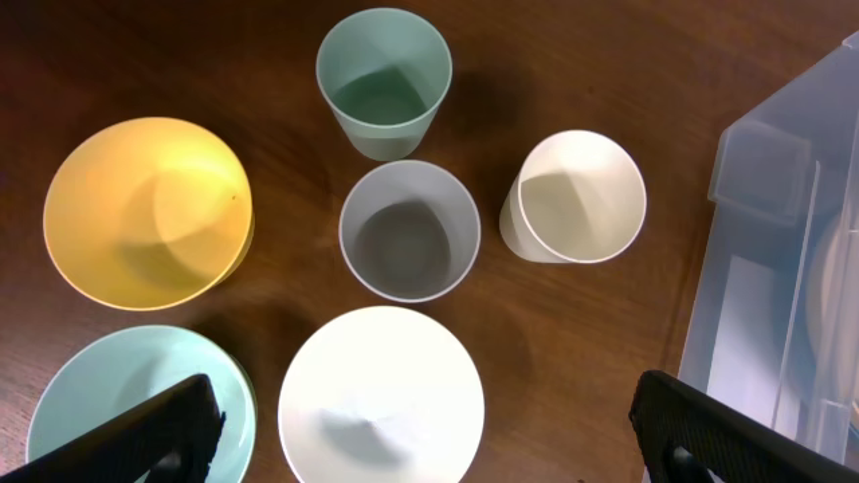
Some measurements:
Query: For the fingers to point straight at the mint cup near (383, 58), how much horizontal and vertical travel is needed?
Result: left 1.2 in, then up 2.2 in
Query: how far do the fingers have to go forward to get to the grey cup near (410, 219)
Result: 8.5 in
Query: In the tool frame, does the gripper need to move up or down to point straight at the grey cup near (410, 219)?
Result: down
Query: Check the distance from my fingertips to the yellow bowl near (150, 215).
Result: 11.3 in
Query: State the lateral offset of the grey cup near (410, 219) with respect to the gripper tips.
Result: left 0.6 in
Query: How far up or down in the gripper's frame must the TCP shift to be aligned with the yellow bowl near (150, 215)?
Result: down 1.7 in
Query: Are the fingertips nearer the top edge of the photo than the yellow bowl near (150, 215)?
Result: no
